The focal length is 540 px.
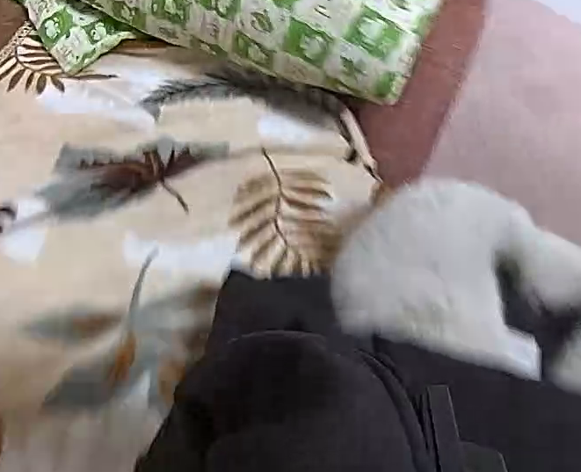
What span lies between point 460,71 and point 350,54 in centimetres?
16.7

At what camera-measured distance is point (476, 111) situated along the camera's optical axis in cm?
56.2

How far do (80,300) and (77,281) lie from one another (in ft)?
0.057

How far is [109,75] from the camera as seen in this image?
1.732 feet

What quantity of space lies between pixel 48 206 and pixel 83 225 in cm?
3.4

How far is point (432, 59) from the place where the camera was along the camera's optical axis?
56.2 cm

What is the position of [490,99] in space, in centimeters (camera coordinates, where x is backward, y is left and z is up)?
(-55.8, -21.7, 15.4)

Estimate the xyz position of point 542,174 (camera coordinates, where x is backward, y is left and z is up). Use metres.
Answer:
(-0.571, -0.287, 0.074)

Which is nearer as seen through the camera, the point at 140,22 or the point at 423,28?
the point at 423,28

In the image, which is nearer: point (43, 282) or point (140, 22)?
point (43, 282)

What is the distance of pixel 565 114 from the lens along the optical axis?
0.556 m

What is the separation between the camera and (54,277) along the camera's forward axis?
0.370 meters

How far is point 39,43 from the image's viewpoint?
529mm

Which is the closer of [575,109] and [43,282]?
[43,282]

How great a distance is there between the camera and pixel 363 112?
1.982ft

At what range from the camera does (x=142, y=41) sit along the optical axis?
54.7cm

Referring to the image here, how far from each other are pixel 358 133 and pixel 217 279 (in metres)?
0.274

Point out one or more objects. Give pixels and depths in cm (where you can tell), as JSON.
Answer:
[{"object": "black jacket", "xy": [324, 470]}, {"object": "white furry collar", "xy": [486, 276], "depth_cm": 41.3}]
